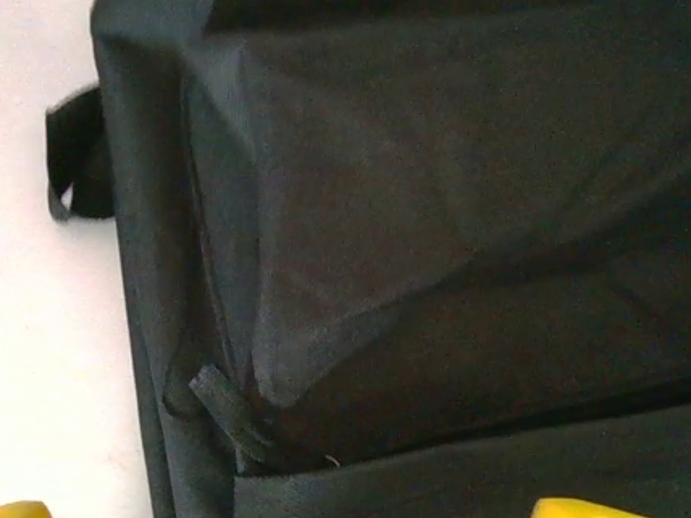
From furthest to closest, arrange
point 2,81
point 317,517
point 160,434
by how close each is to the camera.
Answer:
point 2,81
point 160,434
point 317,517

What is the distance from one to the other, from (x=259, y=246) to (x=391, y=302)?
0.143 ft

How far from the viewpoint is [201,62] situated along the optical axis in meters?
0.208

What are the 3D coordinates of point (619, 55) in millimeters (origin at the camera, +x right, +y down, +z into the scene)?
(93, -69, 230)

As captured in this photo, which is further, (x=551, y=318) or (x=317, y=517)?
(x=551, y=318)

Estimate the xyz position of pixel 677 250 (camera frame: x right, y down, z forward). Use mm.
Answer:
(116, -2, 236)

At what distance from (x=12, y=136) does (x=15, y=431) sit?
121mm

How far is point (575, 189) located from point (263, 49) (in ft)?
0.358

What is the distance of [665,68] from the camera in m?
0.232

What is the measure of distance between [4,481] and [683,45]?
0.293 m

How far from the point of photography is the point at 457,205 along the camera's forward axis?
199 mm

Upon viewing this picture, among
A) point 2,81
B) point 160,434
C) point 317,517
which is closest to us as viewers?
point 317,517

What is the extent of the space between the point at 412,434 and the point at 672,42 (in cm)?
16.3

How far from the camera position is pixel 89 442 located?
23.6 centimetres

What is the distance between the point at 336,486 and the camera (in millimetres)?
179

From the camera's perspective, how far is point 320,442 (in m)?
0.193

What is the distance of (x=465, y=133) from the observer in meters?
0.203

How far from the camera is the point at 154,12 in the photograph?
21.4 centimetres

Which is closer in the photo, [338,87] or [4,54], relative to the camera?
[338,87]

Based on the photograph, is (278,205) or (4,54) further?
(4,54)

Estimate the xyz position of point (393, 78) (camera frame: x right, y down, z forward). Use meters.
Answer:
(0.014, -0.056, 0.202)

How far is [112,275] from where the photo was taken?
25.2 cm
